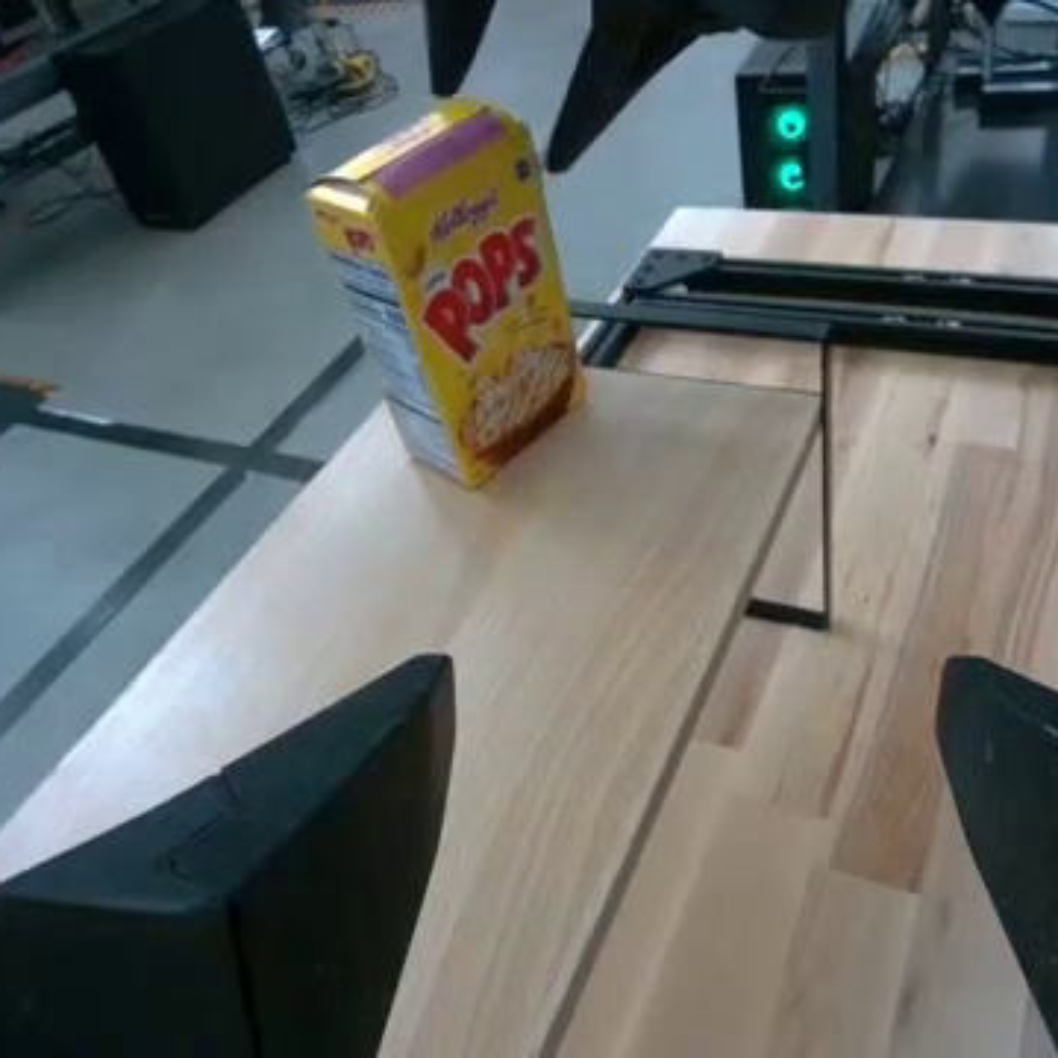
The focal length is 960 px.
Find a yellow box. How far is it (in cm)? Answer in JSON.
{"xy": [430, 204], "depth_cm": 31.7}
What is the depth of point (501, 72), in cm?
373.6
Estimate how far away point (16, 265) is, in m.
3.116
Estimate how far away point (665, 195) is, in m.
2.835
